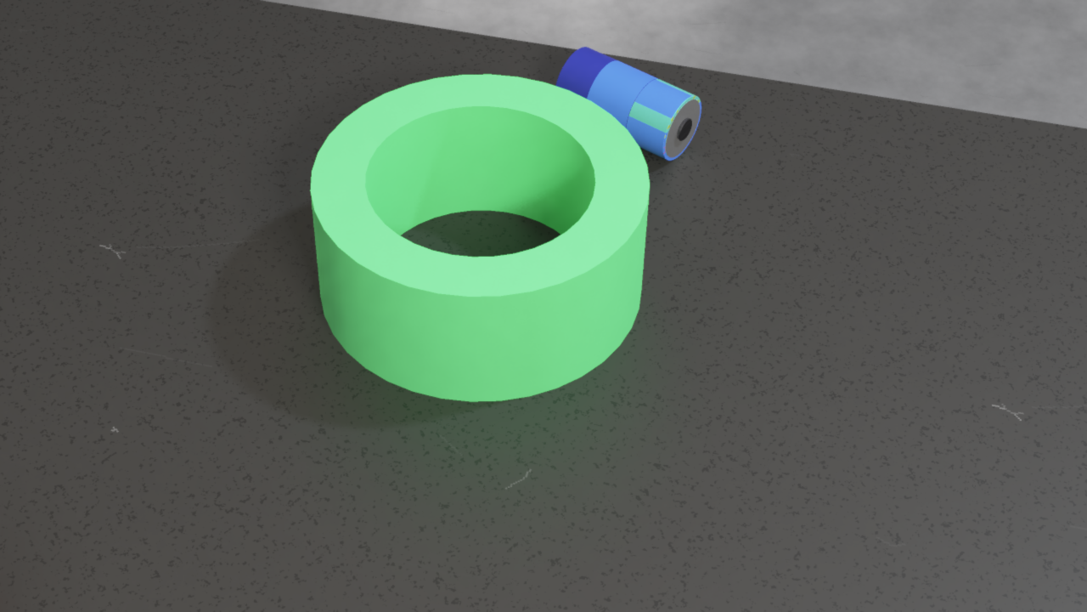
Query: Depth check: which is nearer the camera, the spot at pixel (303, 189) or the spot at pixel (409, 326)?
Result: the spot at pixel (409, 326)
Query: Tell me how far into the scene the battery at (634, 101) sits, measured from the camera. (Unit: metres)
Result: around 0.668 meters
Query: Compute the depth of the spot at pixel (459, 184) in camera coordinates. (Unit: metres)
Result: around 0.648 meters
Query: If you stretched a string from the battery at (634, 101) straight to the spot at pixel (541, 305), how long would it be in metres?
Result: around 0.131 meters
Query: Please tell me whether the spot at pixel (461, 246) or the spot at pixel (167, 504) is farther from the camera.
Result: the spot at pixel (461, 246)
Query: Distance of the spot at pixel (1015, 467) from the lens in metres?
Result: around 0.576 meters
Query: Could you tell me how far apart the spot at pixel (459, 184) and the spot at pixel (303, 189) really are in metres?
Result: around 0.060 meters
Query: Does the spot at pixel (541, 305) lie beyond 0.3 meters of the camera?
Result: yes
